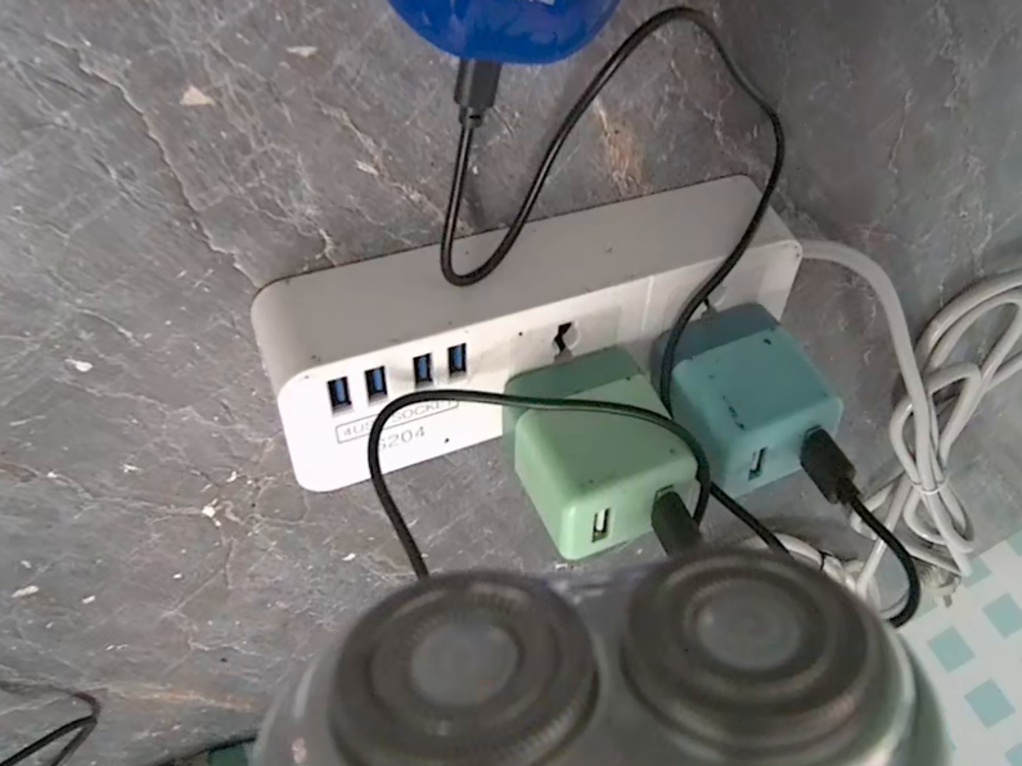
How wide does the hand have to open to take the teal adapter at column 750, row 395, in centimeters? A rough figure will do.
4

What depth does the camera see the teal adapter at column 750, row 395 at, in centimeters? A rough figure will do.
24

